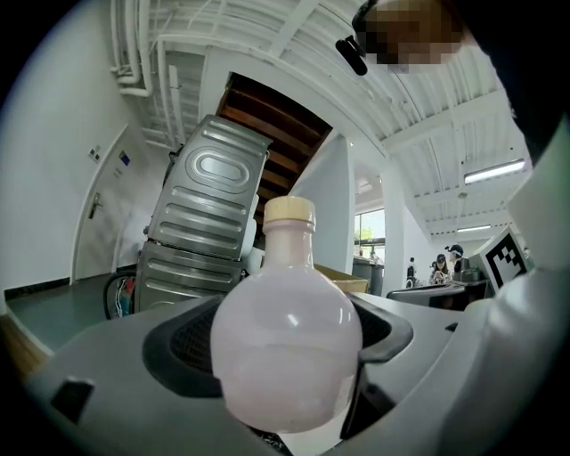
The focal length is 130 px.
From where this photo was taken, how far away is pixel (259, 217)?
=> I'd estimate 2.330m.
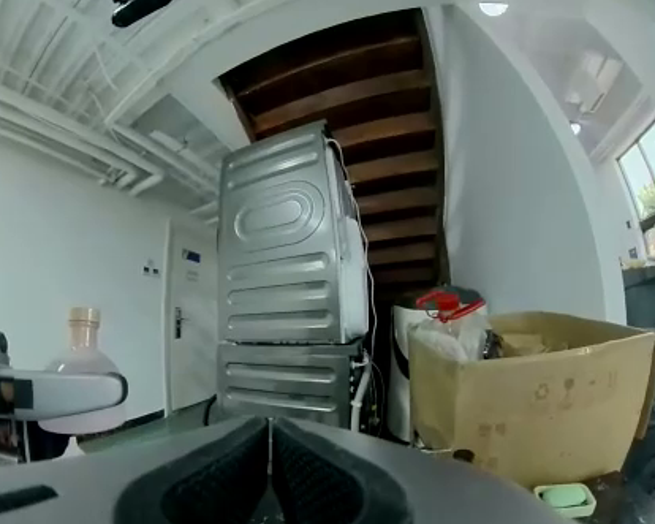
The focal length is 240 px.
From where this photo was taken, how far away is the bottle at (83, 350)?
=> I'd estimate 0.117m.
